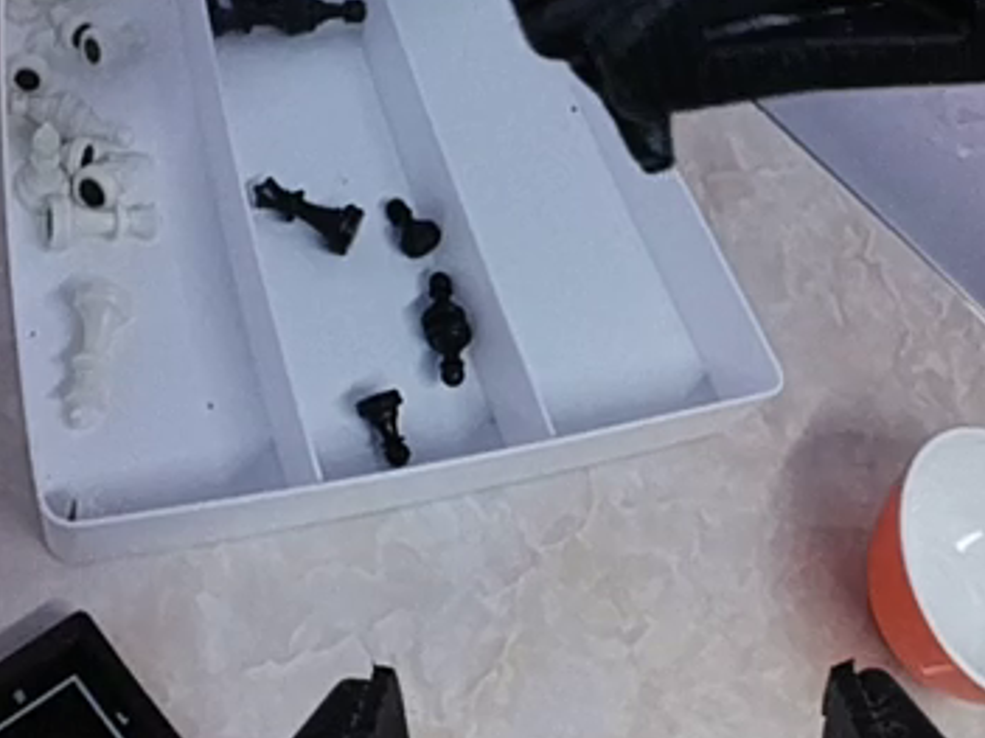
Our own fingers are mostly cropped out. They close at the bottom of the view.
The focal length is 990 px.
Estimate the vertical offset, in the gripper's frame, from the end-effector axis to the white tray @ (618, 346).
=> Down by 0.129 metres
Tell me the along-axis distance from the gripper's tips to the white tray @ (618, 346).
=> Approx. 0.272 metres
